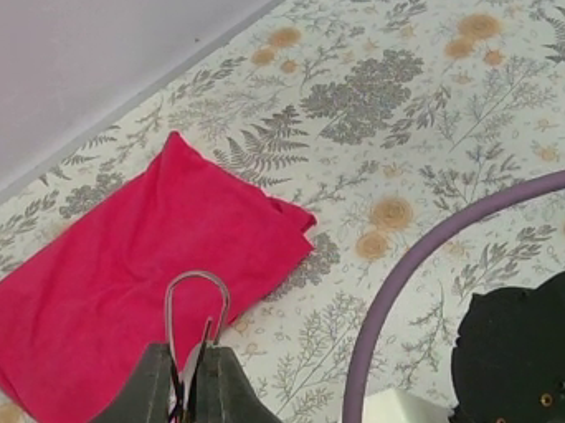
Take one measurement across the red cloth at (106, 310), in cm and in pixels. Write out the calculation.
Actual span: about 30.2 cm
Edge pixels: (9, 394), (251, 187)
Span in the image = sqrt((251 - 9)^2 + (394 - 187)^2) = 318 px
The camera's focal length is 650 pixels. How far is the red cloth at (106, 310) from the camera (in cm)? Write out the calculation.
Depth = focal length * actual span / span in the image = 650 * 30.2 / 318 = 61.7 cm
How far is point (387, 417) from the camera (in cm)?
29.6
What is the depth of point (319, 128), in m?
0.687
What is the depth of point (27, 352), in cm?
59.2
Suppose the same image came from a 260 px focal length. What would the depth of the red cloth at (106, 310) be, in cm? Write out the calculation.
Depth = focal length * actual span / span in the image = 260 * 30.2 / 318 = 24.7 cm
